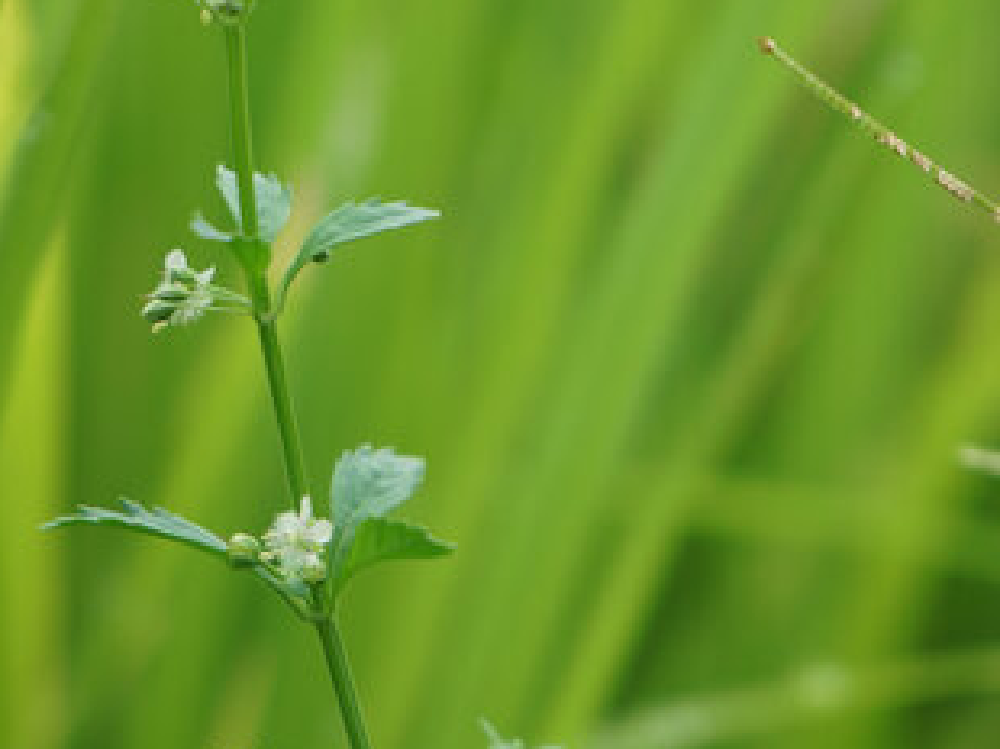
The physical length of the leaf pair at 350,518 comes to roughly 4 cm.
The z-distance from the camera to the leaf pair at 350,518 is 27 cm.
